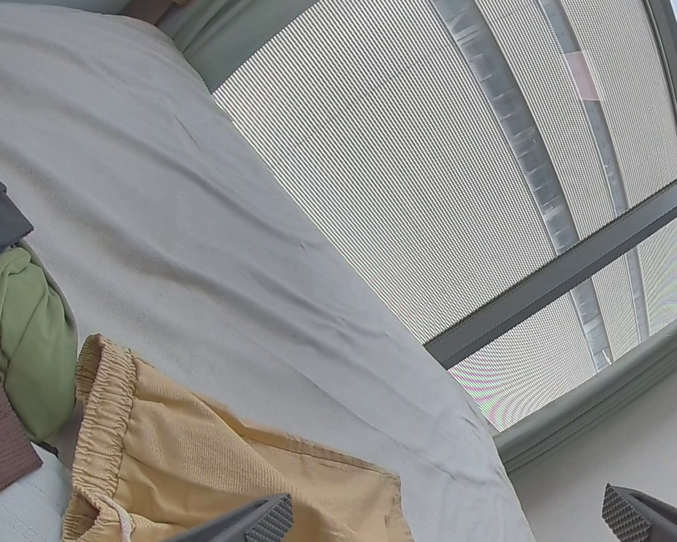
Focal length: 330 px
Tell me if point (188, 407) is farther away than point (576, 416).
no
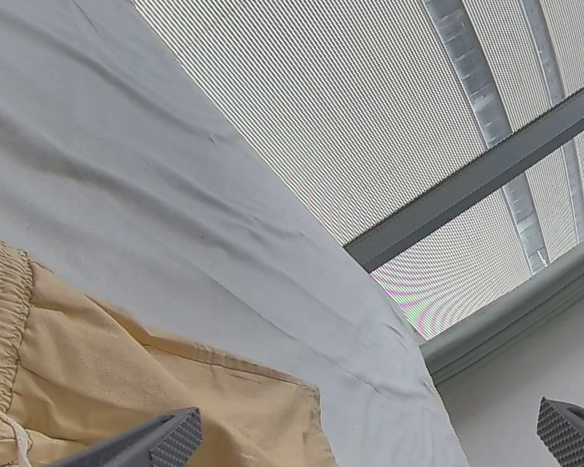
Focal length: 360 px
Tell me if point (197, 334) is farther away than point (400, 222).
no
